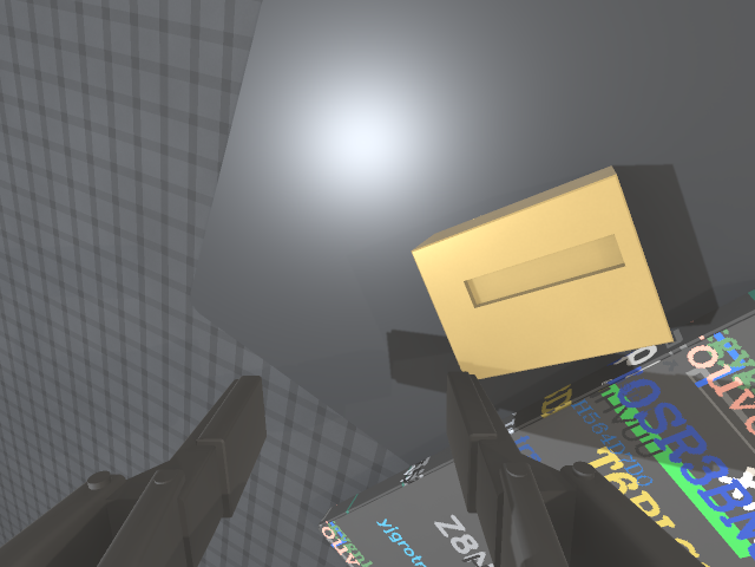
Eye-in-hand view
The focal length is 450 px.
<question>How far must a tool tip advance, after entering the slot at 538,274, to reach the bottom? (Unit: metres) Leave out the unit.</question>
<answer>0.004</answer>
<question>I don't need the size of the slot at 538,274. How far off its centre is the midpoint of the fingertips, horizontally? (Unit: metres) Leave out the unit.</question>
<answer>0.074</answer>
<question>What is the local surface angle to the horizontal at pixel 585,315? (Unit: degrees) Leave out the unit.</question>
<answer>0</answer>
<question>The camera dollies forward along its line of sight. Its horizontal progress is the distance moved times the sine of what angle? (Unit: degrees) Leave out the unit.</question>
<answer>31</answer>
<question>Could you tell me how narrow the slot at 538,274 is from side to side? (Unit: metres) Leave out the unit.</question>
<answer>0.010</answer>
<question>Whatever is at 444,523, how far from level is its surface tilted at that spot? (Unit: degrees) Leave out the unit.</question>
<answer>0</answer>
